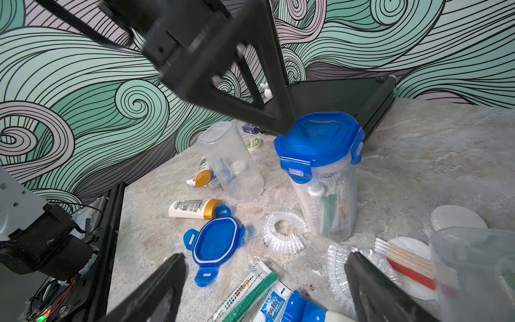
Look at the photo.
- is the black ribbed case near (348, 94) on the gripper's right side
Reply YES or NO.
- YES.
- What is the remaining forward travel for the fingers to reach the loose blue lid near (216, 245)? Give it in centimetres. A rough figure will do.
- 15 cm.
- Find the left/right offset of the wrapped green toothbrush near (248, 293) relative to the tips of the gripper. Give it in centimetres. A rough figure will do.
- Left by 2 cm.
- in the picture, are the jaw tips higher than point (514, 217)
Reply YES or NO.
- NO.
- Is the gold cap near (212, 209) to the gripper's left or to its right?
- Left.
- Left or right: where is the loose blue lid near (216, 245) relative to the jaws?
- Left.
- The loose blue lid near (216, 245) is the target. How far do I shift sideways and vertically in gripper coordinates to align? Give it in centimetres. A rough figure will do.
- Left by 8 cm, down by 17 cm.
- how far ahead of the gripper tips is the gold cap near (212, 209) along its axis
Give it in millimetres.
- 208 mm.
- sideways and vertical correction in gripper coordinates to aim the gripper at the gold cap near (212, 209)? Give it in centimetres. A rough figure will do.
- Left by 10 cm, down by 15 cm.
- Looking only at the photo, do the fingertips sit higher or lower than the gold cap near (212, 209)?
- Lower.
